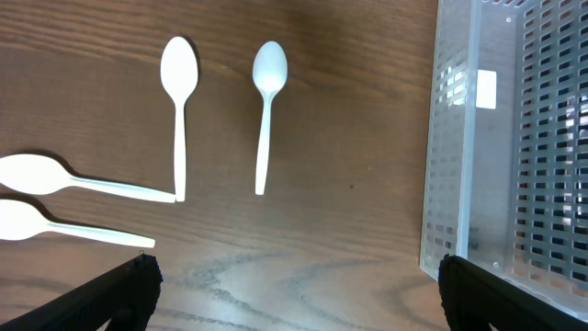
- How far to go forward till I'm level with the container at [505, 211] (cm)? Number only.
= 21.4
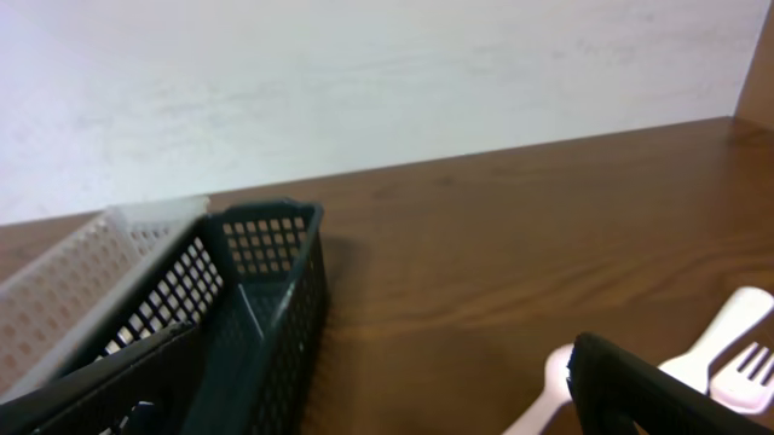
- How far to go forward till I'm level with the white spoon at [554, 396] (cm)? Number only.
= 11.0
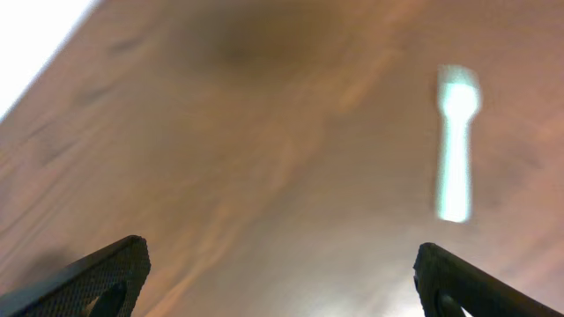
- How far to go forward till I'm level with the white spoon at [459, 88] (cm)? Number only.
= 22.5
